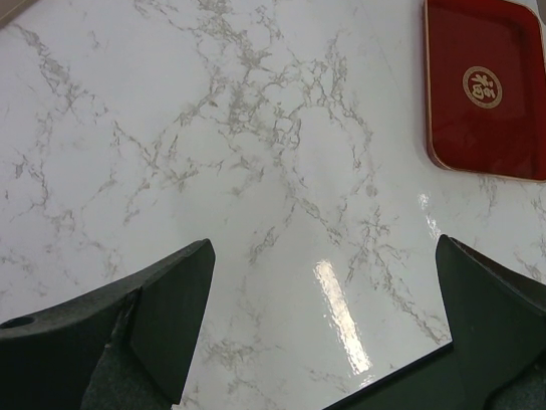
forward reach from the jaw tips to the gold emblem: 12.7 in
forward end effector travel left to the red tray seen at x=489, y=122: 11.2 in
the gold emblem L/R of the fingertips: Right
